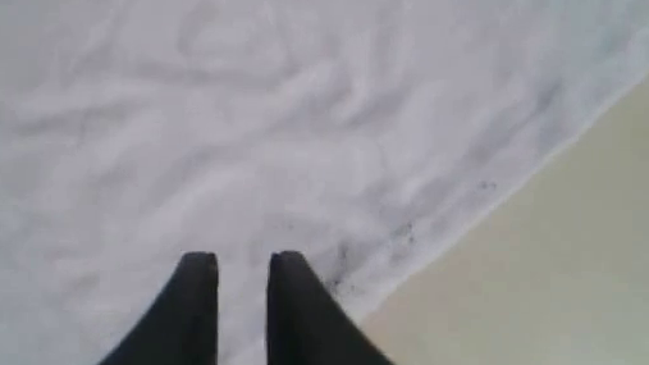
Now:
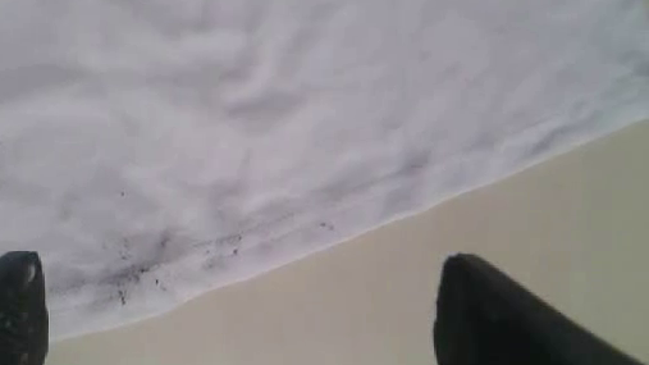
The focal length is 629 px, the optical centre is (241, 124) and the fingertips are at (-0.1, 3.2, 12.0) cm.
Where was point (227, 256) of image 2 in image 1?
[406, 245]
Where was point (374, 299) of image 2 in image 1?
[571, 234]
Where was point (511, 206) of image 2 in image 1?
out of view
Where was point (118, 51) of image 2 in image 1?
[236, 121]
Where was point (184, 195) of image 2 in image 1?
[346, 208]
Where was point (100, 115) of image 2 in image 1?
[245, 175]
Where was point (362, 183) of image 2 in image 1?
[504, 136]
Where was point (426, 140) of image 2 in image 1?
[551, 70]
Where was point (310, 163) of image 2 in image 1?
[444, 137]
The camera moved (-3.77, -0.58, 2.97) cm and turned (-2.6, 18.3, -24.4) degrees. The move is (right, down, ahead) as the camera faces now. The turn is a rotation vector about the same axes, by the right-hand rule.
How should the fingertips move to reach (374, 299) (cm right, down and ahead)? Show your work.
Same point in image 1: (571, 234)
Lens distortion: small
Corrected for the turn = (571, 234) rotated by (2.6, -18.3, 24.4) degrees = (289, 271)
Disparity in x = 289 - 374 = -85 px
Pixels from centre = 289 - 241 = 48 px
Depth = (focal length * move right - pixels from centre * move ahead) / disparity = (629 * (-3.77) - 48 * 2.97) / (-85) = (-2371.33 - 142.56) / (-85) = -2513.89 / (-85) = 29.6 cm
Right of the camera = (x - centre x) * depth / focal length = (374 - 241) * 29.6 / 629 = 6.3 cm
Down from the camera = (y - centre y) * depth / focal length = (299 - 124) * 29.6 / 629 = 8.2 cm
Offset = (right, down, depth) - fingertips = (6.3, 8.2, 29.6) - (-0.1, 3.2, 12.0) = (6.4, 5.0, 17.6) cm
Between the fingers? no
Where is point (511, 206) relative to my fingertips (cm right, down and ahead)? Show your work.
Same point in image 1: out of view, so can't triangulate
Estimated depth ~ 29.9 cm
Right of the camera = (x - centre x) * depth / focal length = (511 - 241) * 29.9 / 629 = 12.8 cm
Down from the camera = (y - centre y) * depth / focal length = (206 - 124) * 29.9 / 629 = 3.9 cm
Offset = (right, down, depth) - fingertips = (12.8, 3.9, 29.9) - (-0.1, 3.2, 12.0) = (12.9, 0.7, 17.9) cm
Between the fingers? no
